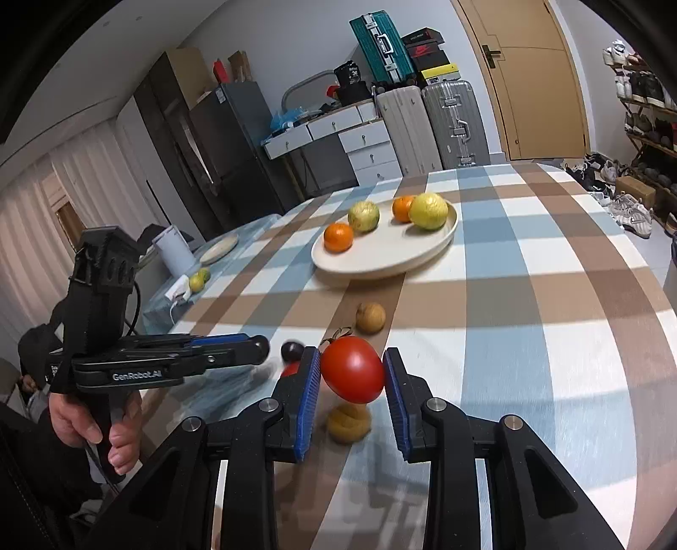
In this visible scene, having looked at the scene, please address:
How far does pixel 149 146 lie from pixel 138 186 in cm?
76.6

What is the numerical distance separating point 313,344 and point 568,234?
1.234ft

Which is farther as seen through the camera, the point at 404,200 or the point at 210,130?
the point at 210,130

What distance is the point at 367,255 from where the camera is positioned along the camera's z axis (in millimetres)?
393

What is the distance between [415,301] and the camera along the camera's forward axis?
284mm

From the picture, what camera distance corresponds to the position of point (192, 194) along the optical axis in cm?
281.2

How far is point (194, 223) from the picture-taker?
3.135 metres

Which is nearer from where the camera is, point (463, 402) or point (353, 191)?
point (463, 402)

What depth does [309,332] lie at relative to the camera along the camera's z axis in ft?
1.011

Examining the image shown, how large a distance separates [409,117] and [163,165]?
3225mm

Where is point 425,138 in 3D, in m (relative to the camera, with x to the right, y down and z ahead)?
(0.610, -1.251, 1.793)

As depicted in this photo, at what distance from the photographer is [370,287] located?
1.095 ft

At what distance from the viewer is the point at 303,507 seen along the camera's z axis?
145mm

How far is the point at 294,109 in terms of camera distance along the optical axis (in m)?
2.204

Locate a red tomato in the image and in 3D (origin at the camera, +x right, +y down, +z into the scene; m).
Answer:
[352, 369], at (0.001, 0.037, 0.121)

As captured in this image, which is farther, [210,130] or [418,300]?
[210,130]

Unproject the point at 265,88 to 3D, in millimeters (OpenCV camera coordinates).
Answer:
(-971, -2327, 2172)

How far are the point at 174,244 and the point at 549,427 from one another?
1.560 m

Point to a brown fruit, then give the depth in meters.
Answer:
(348, 423), 0.173 meters
